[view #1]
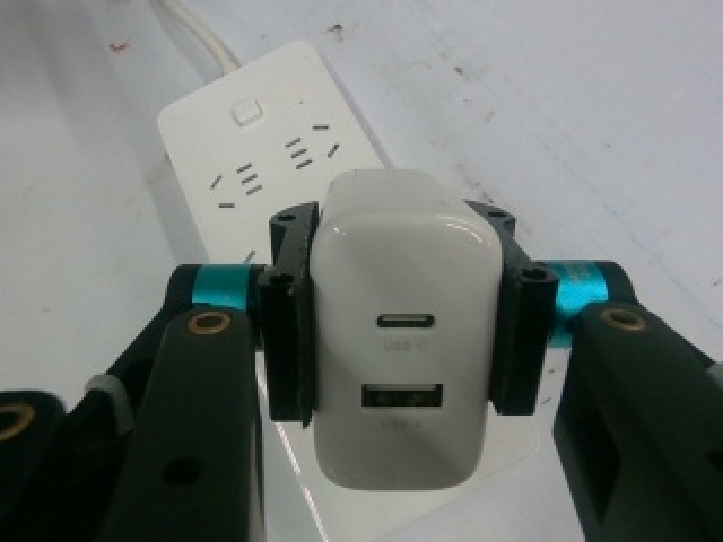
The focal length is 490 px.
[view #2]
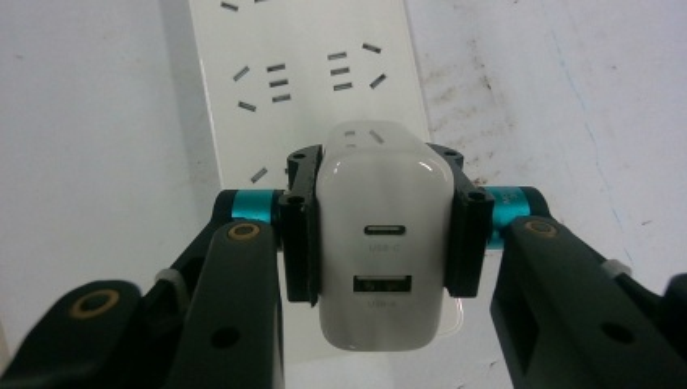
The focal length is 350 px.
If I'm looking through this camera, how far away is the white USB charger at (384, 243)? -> 8.5cm
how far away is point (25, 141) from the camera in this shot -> 17.3cm
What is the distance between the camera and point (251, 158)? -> 14.1cm
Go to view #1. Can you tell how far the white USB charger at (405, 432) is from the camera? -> 9.3cm
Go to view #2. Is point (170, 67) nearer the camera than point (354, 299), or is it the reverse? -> point (354, 299)
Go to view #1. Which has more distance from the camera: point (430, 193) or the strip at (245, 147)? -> the strip at (245, 147)
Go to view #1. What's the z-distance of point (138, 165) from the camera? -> 26.8cm
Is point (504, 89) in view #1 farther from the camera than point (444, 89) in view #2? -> yes
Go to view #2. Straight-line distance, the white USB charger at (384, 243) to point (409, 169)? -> 1.9cm
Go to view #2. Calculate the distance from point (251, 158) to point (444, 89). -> 9.7cm
